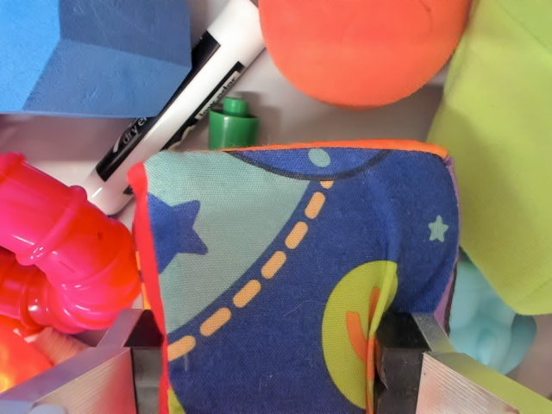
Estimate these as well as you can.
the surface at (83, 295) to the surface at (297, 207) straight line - 88 millimeters
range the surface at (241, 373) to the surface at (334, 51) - 83 millimeters
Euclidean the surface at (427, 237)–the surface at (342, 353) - 32 millimeters
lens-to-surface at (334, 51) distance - 116 millimeters
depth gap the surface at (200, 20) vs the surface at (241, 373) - 62 millimeters
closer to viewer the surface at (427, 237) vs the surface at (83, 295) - the surface at (427, 237)
